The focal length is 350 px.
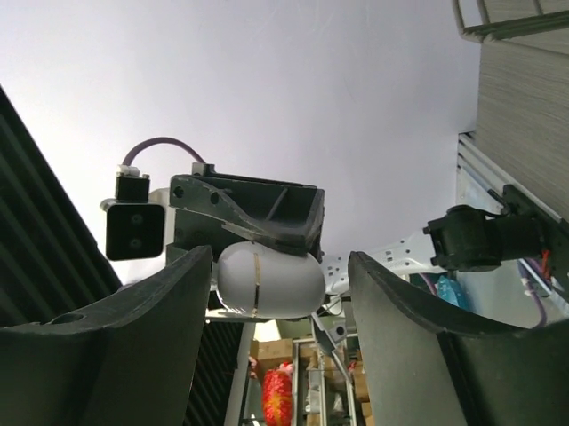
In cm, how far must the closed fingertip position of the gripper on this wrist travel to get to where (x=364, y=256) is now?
4.0

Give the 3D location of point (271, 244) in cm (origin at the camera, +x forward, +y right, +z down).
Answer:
(15.1, -0.6, 1.4)

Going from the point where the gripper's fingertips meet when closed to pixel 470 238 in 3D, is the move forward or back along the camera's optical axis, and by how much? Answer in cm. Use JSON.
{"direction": "forward", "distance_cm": 31.5}

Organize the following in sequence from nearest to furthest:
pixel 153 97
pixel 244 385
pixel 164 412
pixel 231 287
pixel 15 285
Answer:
pixel 164 412 < pixel 231 287 < pixel 153 97 < pixel 15 285 < pixel 244 385

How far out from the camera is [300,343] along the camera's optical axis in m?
3.514

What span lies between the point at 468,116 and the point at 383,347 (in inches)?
29.46

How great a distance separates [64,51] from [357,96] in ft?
1.926

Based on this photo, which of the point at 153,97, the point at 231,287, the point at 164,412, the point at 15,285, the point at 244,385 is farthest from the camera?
the point at 244,385

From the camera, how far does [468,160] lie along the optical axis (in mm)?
703

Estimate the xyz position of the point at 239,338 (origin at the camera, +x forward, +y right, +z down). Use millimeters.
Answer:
(3670, -490, 1335)

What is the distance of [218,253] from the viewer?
23.5 centimetres

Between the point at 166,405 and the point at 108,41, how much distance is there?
2.487ft

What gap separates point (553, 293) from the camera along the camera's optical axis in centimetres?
48.4

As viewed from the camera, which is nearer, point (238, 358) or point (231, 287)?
point (231, 287)

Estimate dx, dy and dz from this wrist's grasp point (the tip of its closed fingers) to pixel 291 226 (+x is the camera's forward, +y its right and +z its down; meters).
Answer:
(0.026, 0.005, -0.011)

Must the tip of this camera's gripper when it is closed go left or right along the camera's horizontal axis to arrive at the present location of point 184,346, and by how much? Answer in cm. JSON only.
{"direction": "left", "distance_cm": 2.6}

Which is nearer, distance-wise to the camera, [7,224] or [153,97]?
[153,97]

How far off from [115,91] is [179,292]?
0.747 meters

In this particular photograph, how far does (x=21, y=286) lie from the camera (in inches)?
66.55

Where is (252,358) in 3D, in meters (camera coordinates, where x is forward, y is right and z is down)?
(3.529, -0.345, 1.493)

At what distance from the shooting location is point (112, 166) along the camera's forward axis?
79.8 cm

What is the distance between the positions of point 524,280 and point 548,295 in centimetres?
5.1

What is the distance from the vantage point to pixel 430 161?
76.2cm

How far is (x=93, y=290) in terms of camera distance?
2.158 meters

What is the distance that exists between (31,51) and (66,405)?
860mm

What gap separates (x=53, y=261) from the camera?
1933 mm
